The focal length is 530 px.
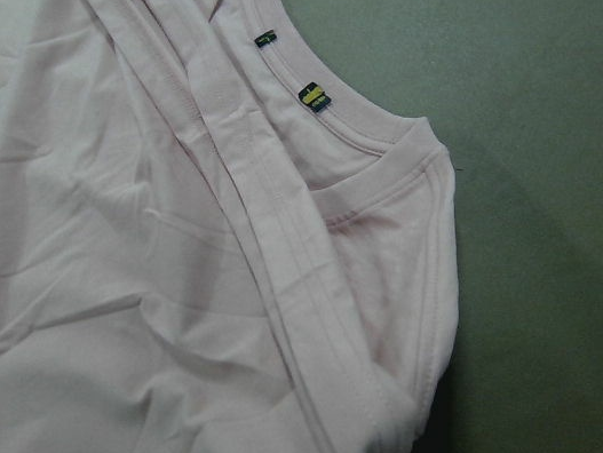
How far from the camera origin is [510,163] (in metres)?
0.254

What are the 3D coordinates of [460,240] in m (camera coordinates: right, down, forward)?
(0.076, 0.007, 0.250)

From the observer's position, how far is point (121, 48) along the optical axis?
0.316 metres

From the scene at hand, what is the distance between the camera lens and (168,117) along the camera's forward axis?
0.957 ft

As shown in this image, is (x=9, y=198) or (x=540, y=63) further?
(x=9, y=198)

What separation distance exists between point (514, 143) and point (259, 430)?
0.177m

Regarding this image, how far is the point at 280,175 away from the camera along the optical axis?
0.258 metres

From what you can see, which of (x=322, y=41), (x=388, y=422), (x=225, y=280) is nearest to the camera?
(x=388, y=422)

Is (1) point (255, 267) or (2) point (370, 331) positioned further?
(1) point (255, 267)

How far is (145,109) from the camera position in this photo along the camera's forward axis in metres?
0.298

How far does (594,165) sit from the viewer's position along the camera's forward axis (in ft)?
0.801

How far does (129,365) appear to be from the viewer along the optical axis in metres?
0.257

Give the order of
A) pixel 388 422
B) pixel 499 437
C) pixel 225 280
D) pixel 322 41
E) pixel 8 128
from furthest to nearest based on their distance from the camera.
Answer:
pixel 8 128
pixel 322 41
pixel 225 280
pixel 499 437
pixel 388 422

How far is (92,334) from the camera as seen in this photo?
268 millimetres

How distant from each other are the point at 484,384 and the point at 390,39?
0.599 feet

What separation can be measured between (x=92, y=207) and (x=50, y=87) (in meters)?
0.092

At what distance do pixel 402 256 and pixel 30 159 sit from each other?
224mm

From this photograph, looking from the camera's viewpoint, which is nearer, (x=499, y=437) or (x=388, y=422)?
(x=388, y=422)

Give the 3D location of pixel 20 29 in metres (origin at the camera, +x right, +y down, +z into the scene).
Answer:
(-0.182, -0.128, 0.345)

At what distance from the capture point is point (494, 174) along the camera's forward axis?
0.254 meters

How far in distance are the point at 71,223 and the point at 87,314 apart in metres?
0.054

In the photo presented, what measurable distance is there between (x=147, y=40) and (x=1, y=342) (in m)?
0.186

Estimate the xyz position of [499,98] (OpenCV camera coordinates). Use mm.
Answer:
(99, -64, 263)
